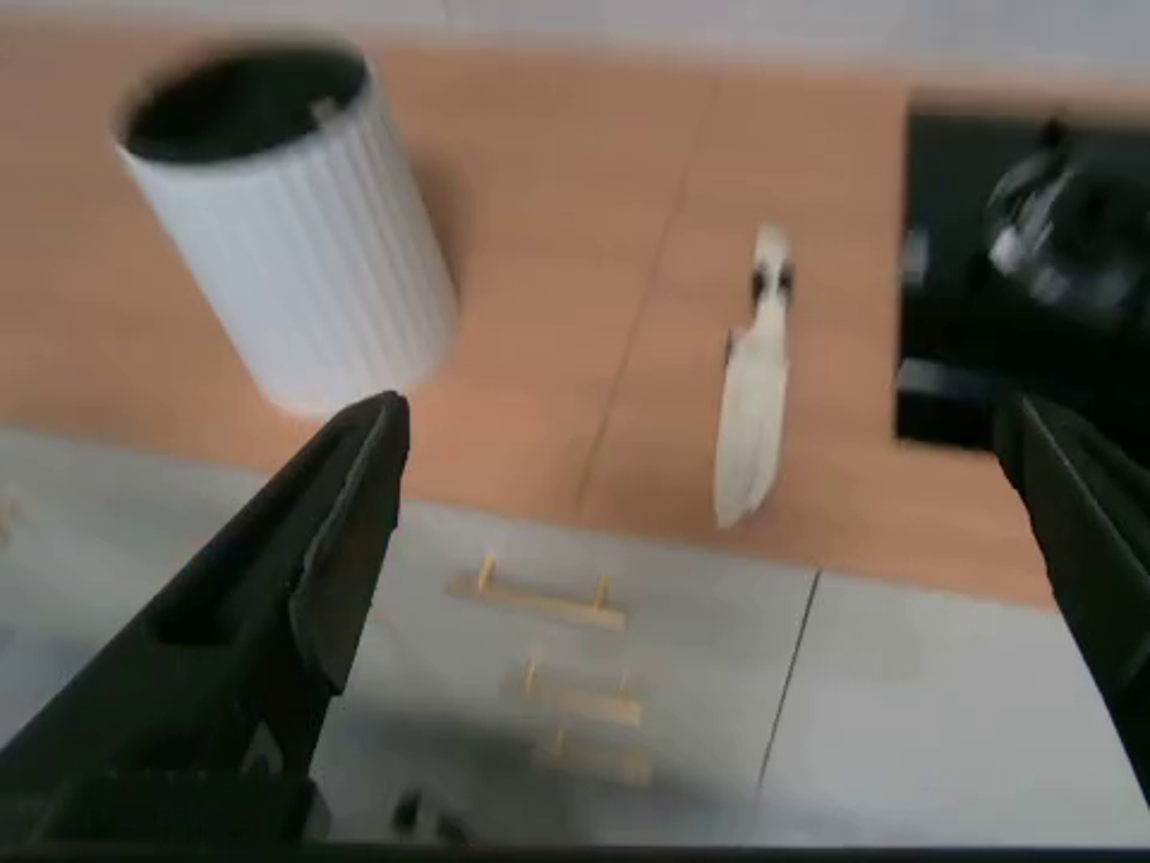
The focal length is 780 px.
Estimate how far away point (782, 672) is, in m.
0.66
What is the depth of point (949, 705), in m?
0.65
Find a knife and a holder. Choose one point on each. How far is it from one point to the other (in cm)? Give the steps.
Knife: pixel (753, 382), depth ~ 53.7 cm
Holder: pixel (295, 228), depth ~ 42.3 cm
Gap in the image plane ~ 27.5 cm
Depth gap = 53.7 - 42.3 = 11.4 cm
Distance = sqrt(gap in the image plane**2 + depth gap**2) = sqrt(27.5**2 + 11.4**2) = 29.8 cm
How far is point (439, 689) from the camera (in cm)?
100.7
